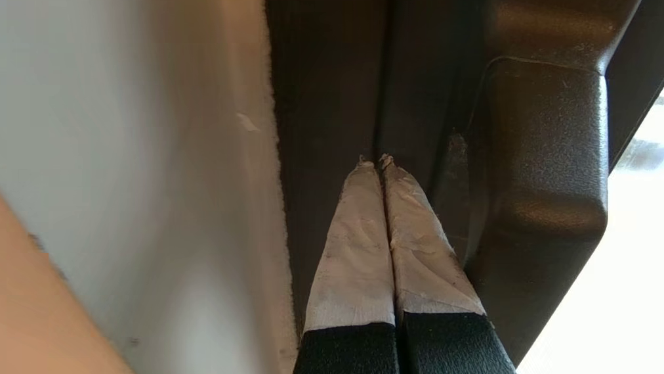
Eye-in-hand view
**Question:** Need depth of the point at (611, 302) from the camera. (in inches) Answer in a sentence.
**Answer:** Measured from the camera, the point at (611, 302) is 49 in away.

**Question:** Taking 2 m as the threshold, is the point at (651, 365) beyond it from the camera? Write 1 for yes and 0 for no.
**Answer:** 0

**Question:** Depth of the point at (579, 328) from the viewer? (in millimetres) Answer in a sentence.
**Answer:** The camera is separated from the point at (579, 328) by 1200 mm.

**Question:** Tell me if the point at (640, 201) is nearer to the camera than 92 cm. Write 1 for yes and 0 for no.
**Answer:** 0

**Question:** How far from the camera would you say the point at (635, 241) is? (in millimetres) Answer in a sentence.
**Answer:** The z-distance from the camera to the point at (635, 241) is 1409 mm.

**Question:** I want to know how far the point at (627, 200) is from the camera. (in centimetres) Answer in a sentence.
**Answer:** The range from the camera to the point at (627, 200) is 154 cm.

